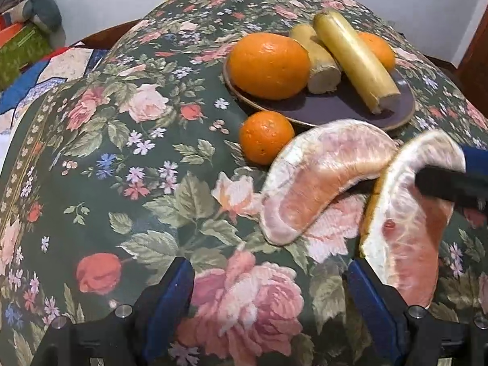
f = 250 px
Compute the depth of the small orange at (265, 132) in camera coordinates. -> 15.1 cm.
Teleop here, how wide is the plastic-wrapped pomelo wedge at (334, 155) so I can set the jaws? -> 4.2 cm.
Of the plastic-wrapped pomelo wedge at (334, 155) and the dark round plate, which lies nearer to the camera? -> The plastic-wrapped pomelo wedge.
